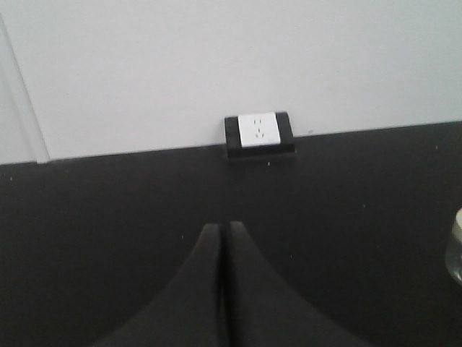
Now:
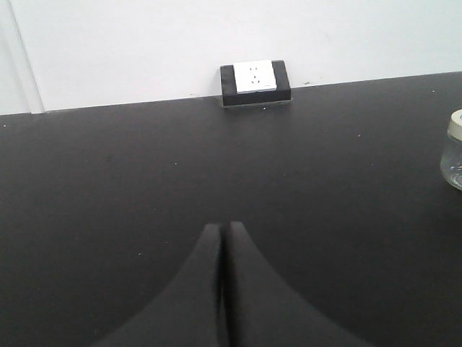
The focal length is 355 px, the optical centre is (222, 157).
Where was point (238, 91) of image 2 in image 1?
[243, 144]
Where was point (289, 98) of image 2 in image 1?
[293, 151]
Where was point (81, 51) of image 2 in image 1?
[87, 103]
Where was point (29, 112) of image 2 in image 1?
[35, 161]
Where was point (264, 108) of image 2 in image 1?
[269, 162]
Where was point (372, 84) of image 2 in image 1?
[374, 135]
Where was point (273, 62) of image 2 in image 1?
[277, 114]
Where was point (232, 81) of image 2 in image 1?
[237, 134]
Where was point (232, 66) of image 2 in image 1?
[236, 119]
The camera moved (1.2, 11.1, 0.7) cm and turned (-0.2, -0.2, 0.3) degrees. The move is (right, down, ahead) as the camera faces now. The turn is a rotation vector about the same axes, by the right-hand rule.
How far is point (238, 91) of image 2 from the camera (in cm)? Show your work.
Match in image 1: (243, 144)
Lens distortion: small
With the camera's turn undone = (243, 144) rotated by (0.2, 0.2, -0.3) degrees = (244, 143)
Shift in y = 143 − 91 = 52 px
Pixels from centre = 143 − 157 = -14 px
Depth = (focal length × move down − pixels from centre × move ahead) ÷ shift = (355 × 11.1 − (-14) × 0.7) ÷ 52 = (3940.5 − (-9.8)) ÷ 52 = 3950.3 ÷ 52 = 76.0 cm
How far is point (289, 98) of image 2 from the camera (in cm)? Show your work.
Match in image 1: (293, 151)
Lens distortion: small
With the camera's turn undone = (293, 151) rotated by (0.2, 0.2, -0.3) degrees = (294, 149)
Shift in y = 149 − 98 = 51 px
Pixels from centre = 149 − 157 = -8 px
Depth = (focal length × move down − pixels from centre × move ahead) ÷ shift = (355 × 11.1 − (-8) × 0.7) ÷ 51 = (3940.5 − (-5.6)) ÷ 51 = 3946.1 ÷ 51 = 77.4 cm
